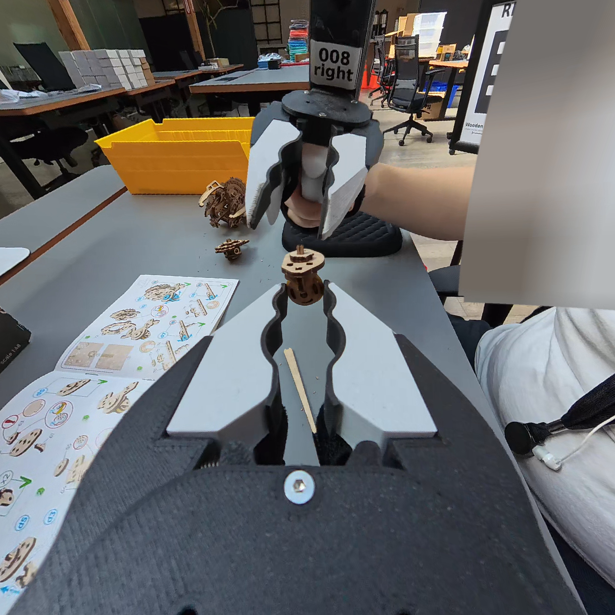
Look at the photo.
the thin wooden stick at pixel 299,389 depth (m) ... 0.231
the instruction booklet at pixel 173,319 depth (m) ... 0.296
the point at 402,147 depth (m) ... 3.301
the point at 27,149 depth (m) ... 2.042
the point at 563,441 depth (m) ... 0.244
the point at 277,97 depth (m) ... 1.488
